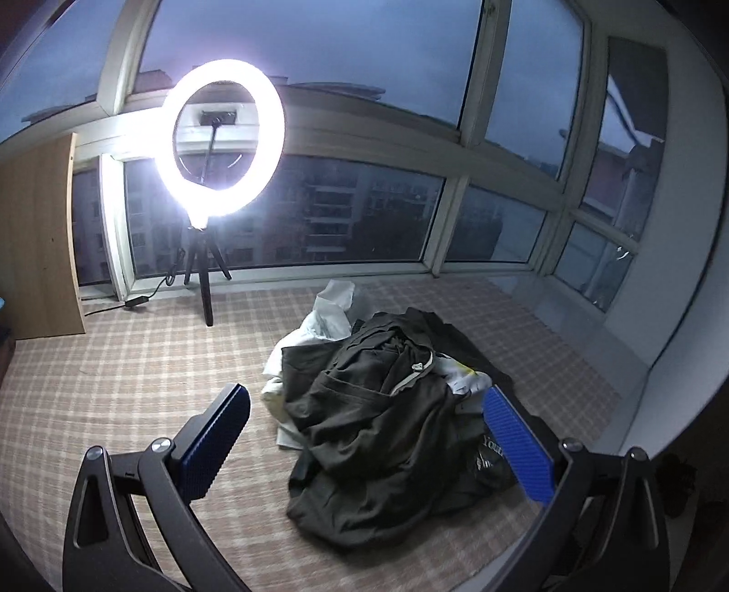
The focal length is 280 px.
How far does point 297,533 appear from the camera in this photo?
0.781 ft

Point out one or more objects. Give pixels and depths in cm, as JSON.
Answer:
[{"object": "pale drawstring", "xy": [408, 380], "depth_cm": 36.1}]

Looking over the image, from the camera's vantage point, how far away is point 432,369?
1.326 feet

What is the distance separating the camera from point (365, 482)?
0.28 m

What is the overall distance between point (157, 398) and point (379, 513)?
0.36 metres

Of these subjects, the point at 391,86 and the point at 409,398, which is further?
the point at 391,86

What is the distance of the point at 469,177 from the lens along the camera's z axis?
2.324 feet

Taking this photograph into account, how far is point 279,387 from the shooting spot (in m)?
0.35

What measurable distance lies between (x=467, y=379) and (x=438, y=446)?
12.1 cm

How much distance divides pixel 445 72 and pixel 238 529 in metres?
1.00

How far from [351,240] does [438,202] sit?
29.6 cm

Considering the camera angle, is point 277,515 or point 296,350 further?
point 296,350

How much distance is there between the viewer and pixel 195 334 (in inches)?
18.46

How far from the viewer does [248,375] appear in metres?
0.43

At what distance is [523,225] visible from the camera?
1.02 metres

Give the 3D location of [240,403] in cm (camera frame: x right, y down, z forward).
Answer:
(-4.7, 3.8, 9.5)

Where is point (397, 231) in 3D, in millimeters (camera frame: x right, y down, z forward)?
(100, -211, 787)

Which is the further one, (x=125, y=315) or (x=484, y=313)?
(x=484, y=313)
